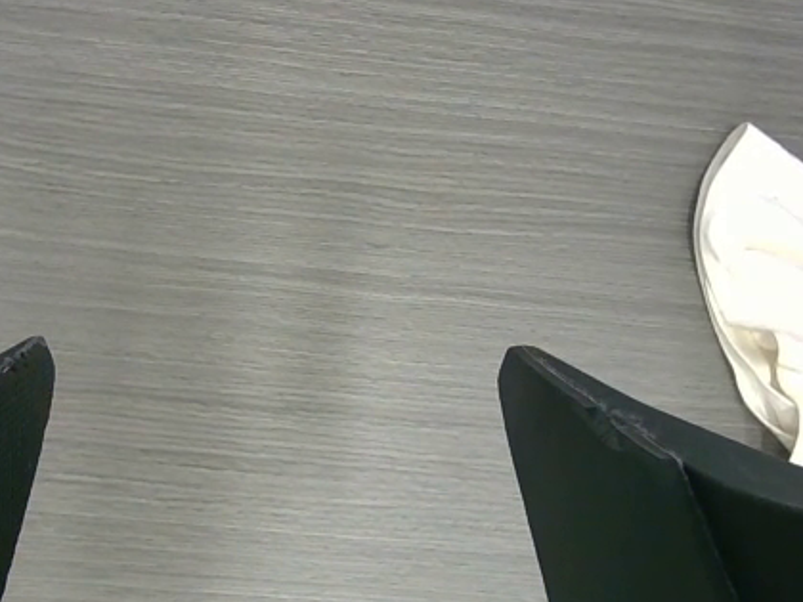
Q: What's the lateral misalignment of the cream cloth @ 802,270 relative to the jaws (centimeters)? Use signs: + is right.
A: 25.3
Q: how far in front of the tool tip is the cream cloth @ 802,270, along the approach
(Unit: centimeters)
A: 15.2
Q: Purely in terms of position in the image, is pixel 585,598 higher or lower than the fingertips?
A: lower
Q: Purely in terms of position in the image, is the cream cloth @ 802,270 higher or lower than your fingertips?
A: higher
